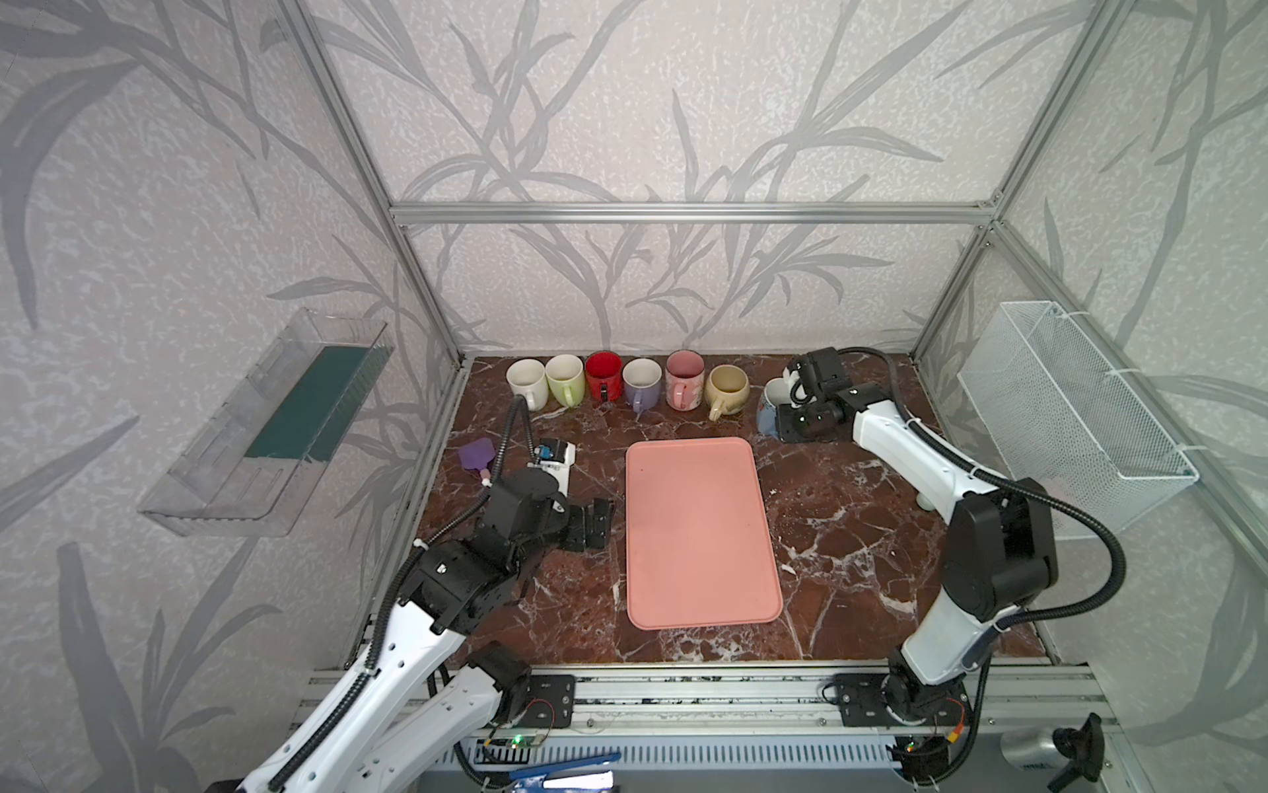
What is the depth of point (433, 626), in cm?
44.9
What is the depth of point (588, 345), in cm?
126.4
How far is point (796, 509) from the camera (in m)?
0.970
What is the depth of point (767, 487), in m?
1.001
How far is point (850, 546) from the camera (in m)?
0.924
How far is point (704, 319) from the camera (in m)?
1.210
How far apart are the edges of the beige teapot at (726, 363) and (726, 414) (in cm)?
11.5
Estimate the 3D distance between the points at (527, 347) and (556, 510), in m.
0.734
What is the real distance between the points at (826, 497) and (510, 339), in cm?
84.6
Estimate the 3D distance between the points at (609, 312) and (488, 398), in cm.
35.4
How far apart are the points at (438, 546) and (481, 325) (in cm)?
80.9
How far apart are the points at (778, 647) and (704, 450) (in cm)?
40.6
